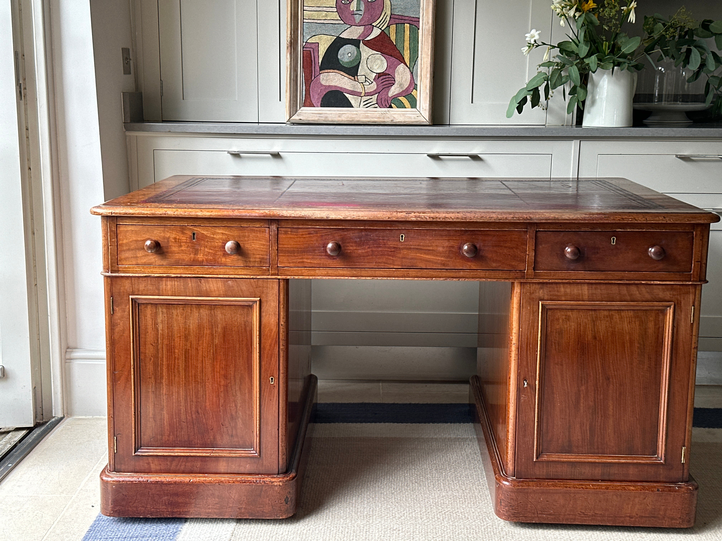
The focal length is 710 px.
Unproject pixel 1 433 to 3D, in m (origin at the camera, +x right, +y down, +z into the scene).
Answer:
(-1.22, 0.55, 2.40)

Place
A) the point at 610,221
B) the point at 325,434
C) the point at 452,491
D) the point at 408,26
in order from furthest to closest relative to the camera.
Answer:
1. the point at 408,26
2. the point at 325,434
3. the point at 452,491
4. the point at 610,221

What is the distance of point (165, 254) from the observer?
1744mm

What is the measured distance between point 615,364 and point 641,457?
0.25 meters

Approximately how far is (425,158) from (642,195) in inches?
39.0

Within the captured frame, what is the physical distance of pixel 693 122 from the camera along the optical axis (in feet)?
10.4

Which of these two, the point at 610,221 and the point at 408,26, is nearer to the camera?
the point at 610,221

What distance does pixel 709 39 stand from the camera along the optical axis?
322cm

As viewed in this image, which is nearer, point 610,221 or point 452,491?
point 610,221

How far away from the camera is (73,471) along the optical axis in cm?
214

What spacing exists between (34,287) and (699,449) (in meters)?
2.29

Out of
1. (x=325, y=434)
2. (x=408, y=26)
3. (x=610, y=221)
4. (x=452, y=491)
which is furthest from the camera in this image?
(x=408, y=26)

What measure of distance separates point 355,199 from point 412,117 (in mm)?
1128

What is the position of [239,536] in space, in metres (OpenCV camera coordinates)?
(-0.31, 0.68, 1.80)

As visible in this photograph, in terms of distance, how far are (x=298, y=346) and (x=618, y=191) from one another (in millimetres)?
1054

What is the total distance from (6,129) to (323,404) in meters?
1.45

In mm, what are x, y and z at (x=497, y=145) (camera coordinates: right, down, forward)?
(533, -486, 2764)

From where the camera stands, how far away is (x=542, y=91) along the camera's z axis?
2.96m

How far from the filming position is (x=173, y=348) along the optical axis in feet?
5.88

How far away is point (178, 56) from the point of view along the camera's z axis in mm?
2955

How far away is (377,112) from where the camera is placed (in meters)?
2.90

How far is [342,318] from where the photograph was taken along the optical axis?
294cm

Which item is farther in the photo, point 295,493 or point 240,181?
point 240,181
